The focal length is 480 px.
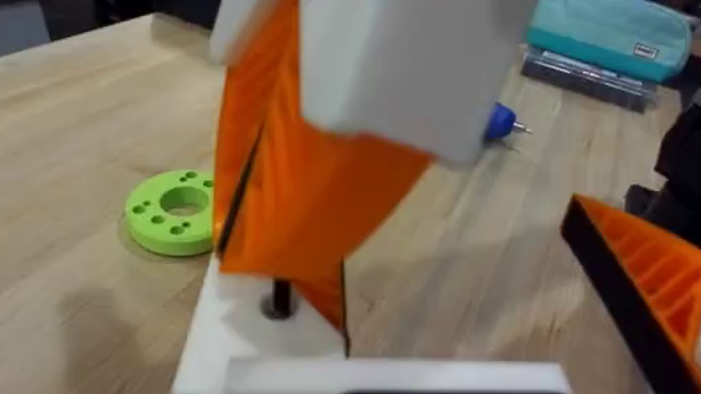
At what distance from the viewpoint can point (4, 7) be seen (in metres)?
1.268

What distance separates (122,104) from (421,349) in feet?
1.326

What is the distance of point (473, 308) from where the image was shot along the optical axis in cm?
37.3

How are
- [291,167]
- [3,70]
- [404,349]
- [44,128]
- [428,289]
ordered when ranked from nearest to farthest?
[291,167], [404,349], [428,289], [44,128], [3,70]

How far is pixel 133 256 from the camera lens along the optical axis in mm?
358

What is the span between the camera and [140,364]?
295 millimetres

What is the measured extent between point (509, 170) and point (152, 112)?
0.395 meters

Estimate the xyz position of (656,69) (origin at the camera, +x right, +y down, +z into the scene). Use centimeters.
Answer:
(45.0, -18.8, 71.6)

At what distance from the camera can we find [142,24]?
2.266ft

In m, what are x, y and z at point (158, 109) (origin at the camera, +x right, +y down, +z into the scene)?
(-0.209, -0.096, 0.523)

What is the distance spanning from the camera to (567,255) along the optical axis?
440mm

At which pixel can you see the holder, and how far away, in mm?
(270,344), 114 mm

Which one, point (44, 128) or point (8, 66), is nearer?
point (44, 128)

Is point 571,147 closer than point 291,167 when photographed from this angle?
No

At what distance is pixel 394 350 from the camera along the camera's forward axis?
13.11 inches

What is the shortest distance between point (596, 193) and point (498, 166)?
108mm

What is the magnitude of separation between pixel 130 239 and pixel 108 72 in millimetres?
292

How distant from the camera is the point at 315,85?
9.8cm
